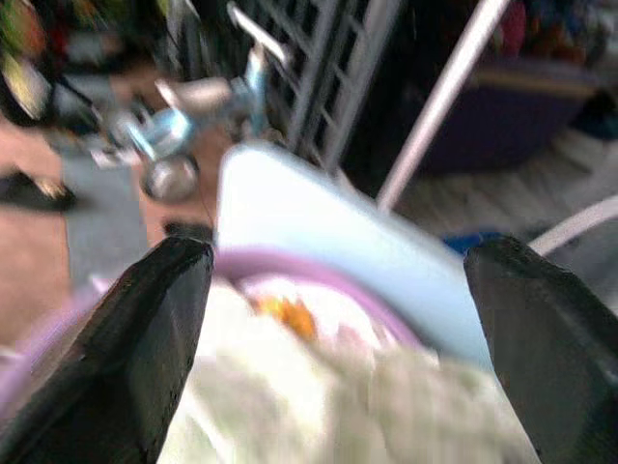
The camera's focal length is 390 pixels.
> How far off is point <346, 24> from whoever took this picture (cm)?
102.3
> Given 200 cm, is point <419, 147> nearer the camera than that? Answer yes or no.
Yes.
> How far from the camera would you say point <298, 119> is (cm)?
119.9
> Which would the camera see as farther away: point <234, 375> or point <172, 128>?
point <172, 128>
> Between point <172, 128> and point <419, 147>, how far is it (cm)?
70.2
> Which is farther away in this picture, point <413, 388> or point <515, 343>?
point <413, 388>
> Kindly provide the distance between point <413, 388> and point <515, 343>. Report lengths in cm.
17.5
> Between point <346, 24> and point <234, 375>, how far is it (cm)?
103.4
